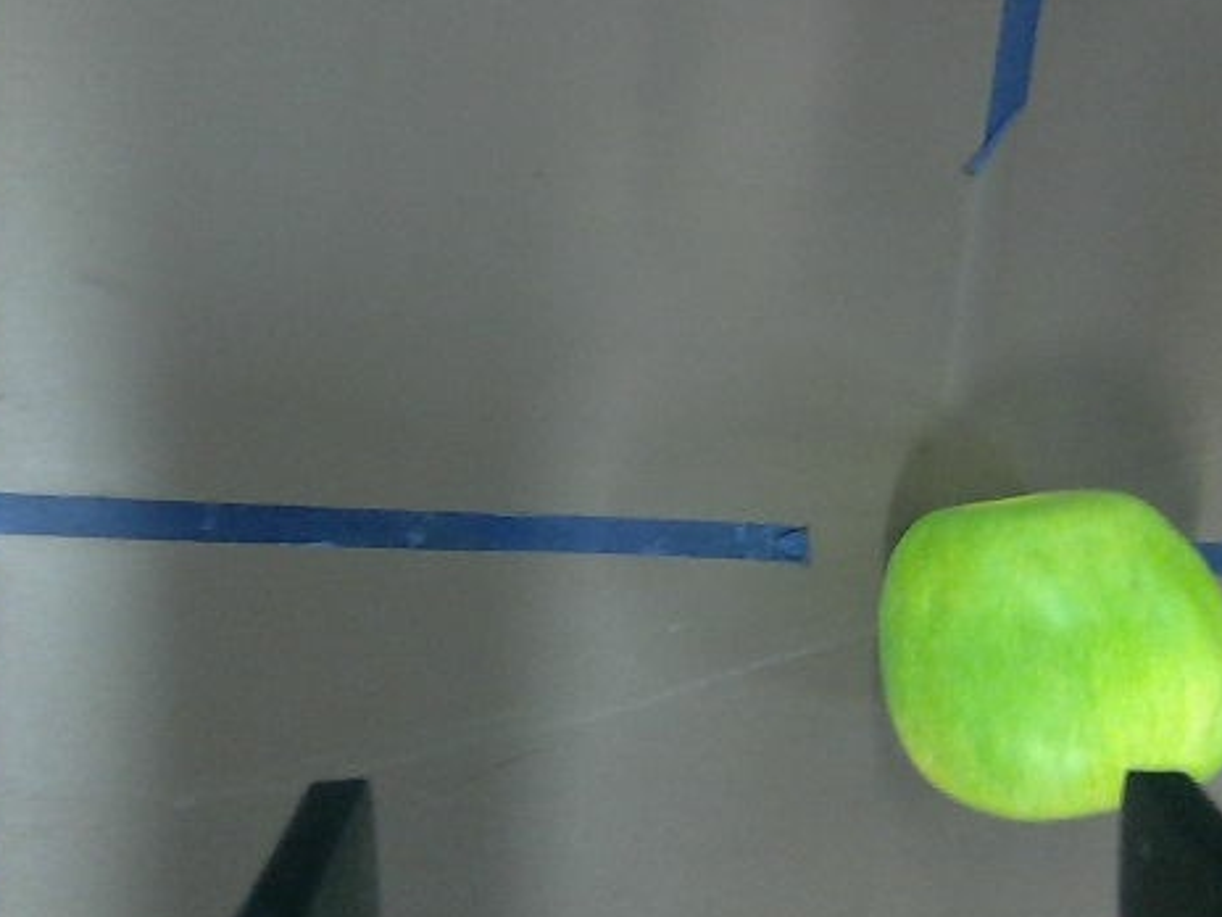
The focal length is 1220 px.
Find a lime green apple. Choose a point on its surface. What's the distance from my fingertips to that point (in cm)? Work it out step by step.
Where the fingertips would meet: pixel (739, 801), depth ≈ 16.0 cm
Lime green apple: pixel (1062, 649), depth ≈ 28.0 cm
Forward = object depth - fingertip depth = 28.0 - 16.0 = 12.0 cm
Right of the fingertips ≈ 8.4 cm
Down from the fingertips ≈ 0.8 cm
Total distance = √(forward² + right² + down²) = √(12.0² + 8.4² + 0.8²) = 14.7 cm
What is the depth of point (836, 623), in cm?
32.6
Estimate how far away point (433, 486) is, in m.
0.30
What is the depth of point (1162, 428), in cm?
33.2
